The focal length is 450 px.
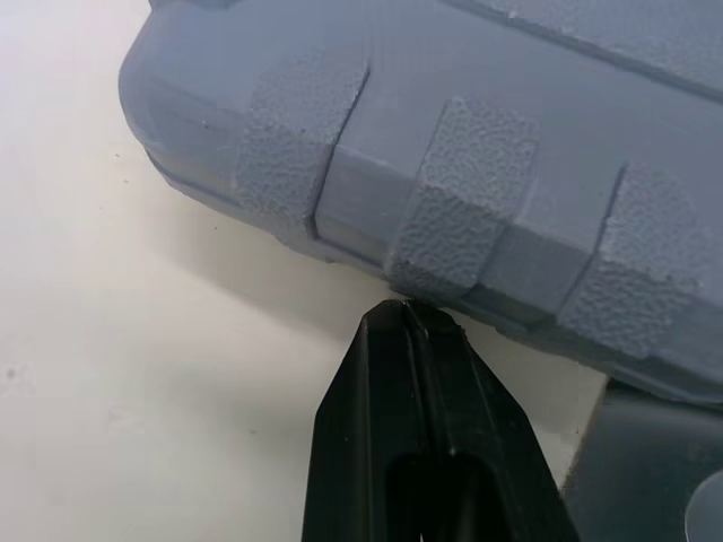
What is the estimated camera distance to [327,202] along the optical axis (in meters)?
0.07

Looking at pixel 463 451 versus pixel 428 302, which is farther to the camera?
pixel 428 302

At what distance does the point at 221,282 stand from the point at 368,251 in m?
0.04

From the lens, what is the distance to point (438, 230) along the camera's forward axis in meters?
0.06

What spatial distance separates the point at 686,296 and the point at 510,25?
0.05 meters

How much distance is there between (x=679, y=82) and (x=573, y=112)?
0.02 meters

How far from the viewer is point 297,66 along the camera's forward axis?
0.07 meters

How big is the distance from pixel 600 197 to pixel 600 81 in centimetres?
1.9

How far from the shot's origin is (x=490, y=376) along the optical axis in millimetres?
64

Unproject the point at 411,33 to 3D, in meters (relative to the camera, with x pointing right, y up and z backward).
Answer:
(0.007, 0.036, -0.066)

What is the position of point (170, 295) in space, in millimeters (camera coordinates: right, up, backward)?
(-44, -5, -101)

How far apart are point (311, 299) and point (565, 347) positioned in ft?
0.17

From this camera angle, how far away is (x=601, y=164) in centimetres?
6.2

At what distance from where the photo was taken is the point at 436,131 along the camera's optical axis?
61 millimetres

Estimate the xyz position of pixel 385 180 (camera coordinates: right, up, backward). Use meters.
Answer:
(0.003, 0.013, -0.061)

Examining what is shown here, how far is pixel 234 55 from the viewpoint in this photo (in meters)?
0.07

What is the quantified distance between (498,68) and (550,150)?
1.5cm

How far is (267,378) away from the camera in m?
0.10

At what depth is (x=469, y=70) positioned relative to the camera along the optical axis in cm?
6.4
